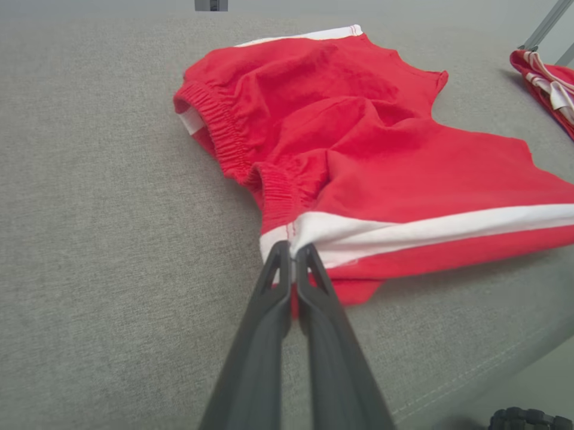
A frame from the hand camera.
Question: The point at x=470, y=73 nearer to the lens than the point at x=180, y=173?
Answer: No

Question: camera to the point at x=300, y=368 distance pls
Report lengths in centimetres.
Answer: 15.8 cm

Question: What is the depth value of the point at x=73, y=352? Report lengths in centimetres.
Answer: 15.0 cm

Question: Of the point at x=176, y=338 and the point at x=142, y=72, which lies nearer to the camera?
Answer: The point at x=176, y=338

